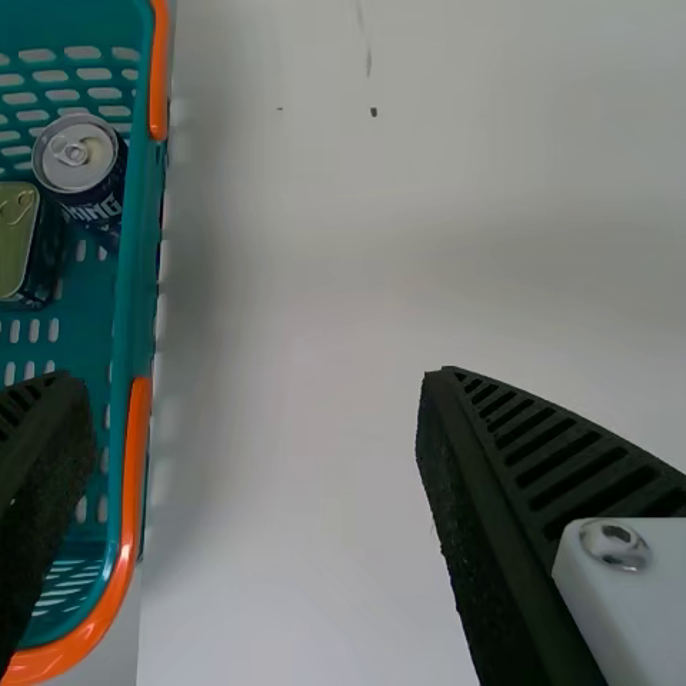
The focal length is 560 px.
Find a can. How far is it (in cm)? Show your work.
Location: (79, 153)
Endpoints: (73, 223), (83, 113)
Apparent size = sqrt((83 - 73)**2 + (223 - 113)**2) = 110 px
Physical size ~ 6.7 cm
Distance = focal length * physical size / apparent size = 560 * 6.7 / 110 = 34.1 cm
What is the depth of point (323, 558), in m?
0.28
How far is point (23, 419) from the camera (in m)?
0.10
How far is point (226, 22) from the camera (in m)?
0.36
